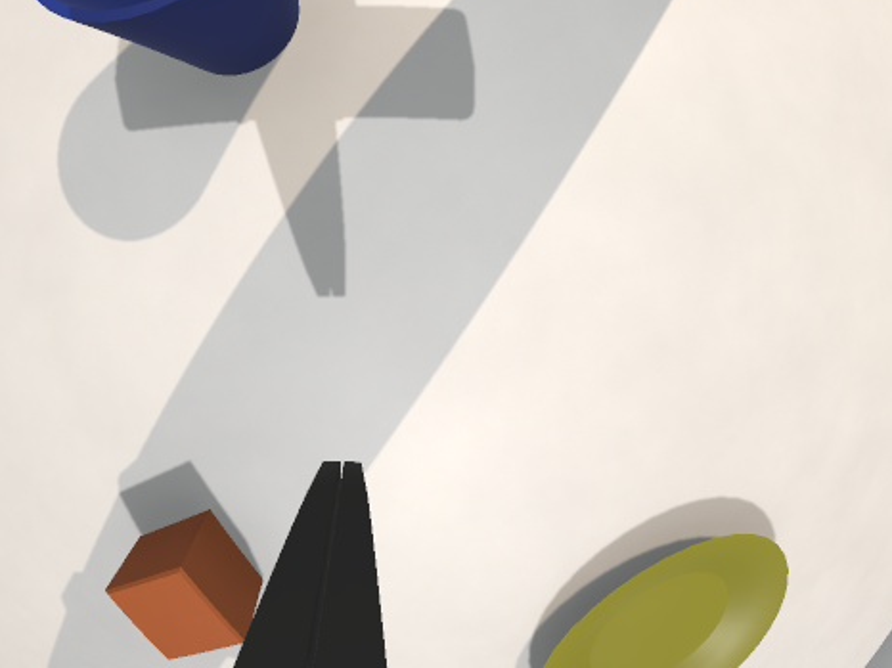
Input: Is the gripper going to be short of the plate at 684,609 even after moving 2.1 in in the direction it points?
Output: Yes
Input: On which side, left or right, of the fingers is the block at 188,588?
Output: From what I can see, left.
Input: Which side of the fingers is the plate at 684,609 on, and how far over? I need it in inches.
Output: 7.5 in to the right.
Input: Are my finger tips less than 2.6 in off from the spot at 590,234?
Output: No
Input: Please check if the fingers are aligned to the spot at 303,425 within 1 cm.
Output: No
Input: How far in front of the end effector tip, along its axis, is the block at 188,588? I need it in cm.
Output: Close to 2.3 cm.
